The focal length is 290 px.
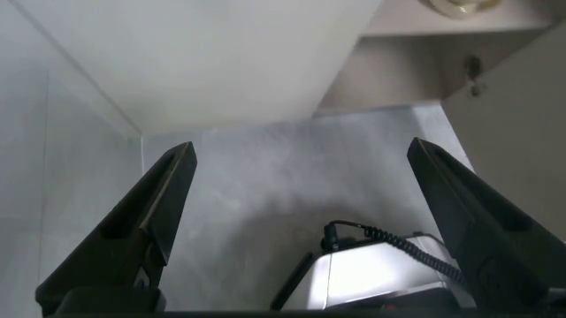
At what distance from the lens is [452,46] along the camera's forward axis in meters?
0.694

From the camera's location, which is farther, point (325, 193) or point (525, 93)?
point (325, 193)

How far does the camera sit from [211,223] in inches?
27.39

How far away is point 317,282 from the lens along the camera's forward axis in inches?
19.33

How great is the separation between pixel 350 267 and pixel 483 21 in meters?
0.468

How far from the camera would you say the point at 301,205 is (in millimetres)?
745

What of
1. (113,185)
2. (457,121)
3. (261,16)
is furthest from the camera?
(457,121)

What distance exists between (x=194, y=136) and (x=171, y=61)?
38.1cm

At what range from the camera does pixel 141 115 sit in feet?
1.628

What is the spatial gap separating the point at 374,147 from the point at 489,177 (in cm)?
28.1

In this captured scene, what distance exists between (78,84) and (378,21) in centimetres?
43.1

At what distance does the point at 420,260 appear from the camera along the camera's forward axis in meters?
0.514

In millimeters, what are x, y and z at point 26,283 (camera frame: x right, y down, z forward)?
(-265, 126, 296)

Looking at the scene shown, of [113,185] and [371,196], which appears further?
[371,196]

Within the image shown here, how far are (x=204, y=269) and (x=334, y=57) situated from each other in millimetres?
537

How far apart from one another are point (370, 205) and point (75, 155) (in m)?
0.660

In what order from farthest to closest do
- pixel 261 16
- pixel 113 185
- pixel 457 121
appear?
1. pixel 457 121
2. pixel 113 185
3. pixel 261 16

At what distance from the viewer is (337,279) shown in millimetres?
492

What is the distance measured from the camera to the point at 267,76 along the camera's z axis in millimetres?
457

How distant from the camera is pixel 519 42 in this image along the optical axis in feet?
1.794

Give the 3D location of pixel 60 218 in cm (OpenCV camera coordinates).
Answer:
(-28.0, 7.1, 36.1)

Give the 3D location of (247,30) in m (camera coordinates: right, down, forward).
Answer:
(-0.042, -0.155, 0.338)
